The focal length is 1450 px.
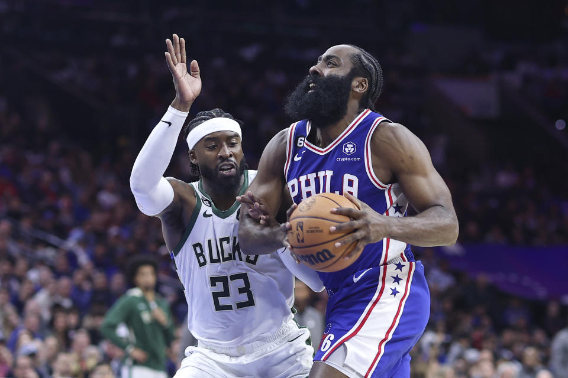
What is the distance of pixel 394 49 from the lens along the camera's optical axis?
41.3 meters

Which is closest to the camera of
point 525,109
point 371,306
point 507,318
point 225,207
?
point 371,306

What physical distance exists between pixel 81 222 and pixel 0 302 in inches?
245

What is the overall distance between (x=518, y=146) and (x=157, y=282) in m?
19.3

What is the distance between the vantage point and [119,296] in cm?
2052

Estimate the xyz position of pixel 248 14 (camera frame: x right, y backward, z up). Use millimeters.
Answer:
(-976, -39562, 4768)

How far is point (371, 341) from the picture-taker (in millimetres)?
7090

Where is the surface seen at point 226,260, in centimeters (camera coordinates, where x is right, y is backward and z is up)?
(-33, -830, -41)

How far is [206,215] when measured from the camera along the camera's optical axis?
8562 millimetres

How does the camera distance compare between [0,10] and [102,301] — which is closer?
[102,301]

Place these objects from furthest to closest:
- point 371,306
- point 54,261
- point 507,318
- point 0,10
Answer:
1. point 0,10
2. point 507,318
3. point 54,261
4. point 371,306

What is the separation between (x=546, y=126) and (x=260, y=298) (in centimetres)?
3213

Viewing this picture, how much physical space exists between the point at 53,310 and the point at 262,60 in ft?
65.8

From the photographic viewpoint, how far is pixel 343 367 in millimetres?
6965

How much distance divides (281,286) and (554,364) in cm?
1427

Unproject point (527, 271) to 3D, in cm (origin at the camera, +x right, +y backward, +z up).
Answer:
(485, -2887, -165)

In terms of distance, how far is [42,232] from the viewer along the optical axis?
23.3 meters

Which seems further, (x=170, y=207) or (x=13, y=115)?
(x=13, y=115)

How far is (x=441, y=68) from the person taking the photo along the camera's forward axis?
42.8m

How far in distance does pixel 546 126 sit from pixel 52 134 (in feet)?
51.7

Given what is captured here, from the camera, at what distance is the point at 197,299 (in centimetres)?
844

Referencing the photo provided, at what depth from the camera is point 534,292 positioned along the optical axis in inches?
1116

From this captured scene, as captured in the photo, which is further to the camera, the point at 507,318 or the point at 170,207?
the point at 507,318
